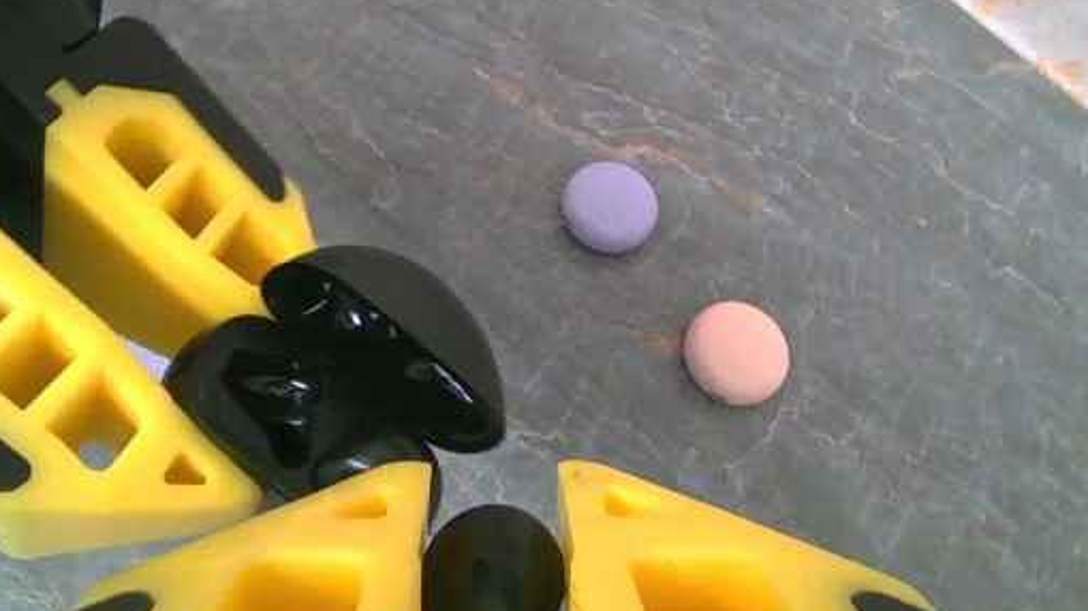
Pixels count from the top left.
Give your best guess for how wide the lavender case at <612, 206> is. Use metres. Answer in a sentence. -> The lavender case at <612, 206> is approximately 0.050 metres in width.
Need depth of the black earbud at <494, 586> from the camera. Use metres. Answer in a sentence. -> Seen from the camera, the black earbud at <494, 586> lies at a depth of 0.083 metres.
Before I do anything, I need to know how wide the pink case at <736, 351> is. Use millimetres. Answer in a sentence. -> The pink case at <736, 351> has a width of 49 millimetres.
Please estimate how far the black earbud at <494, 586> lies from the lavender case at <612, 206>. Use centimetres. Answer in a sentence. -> Measured point to point, the black earbud at <494, 586> and the lavender case at <612, 206> are 34.4 centimetres apart.
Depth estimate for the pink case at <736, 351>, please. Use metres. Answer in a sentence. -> The distance from the camera to the pink case at <736, 351> is 0.390 metres.
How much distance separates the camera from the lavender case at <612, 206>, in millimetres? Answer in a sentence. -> From the viewpoint of this photo, the lavender case at <612, 206> is 421 millimetres away.
